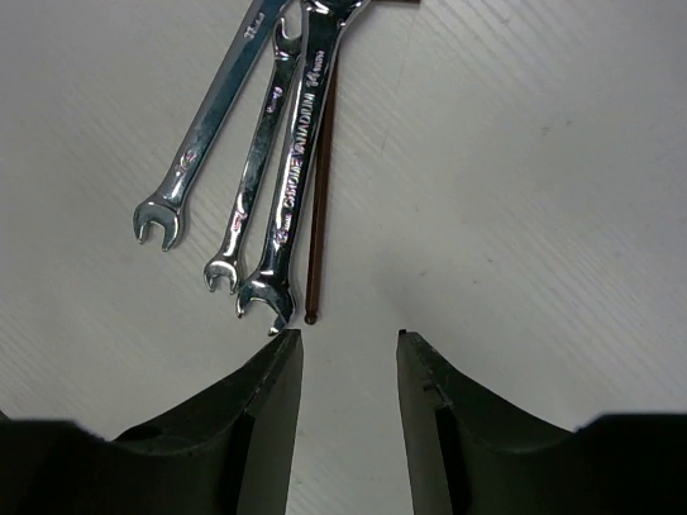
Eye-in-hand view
less depth (the surface at (52, 378) vs the surface at (537, 38))	The surface at (537, 38)
camera depth of the surface at (335, 224)	7.6 in
Euclidean the thin dark hex key at (323, 160)–the surface at (55, 86)	4.4 in
the wrenches at (257, 160) camera distance	7.5 in
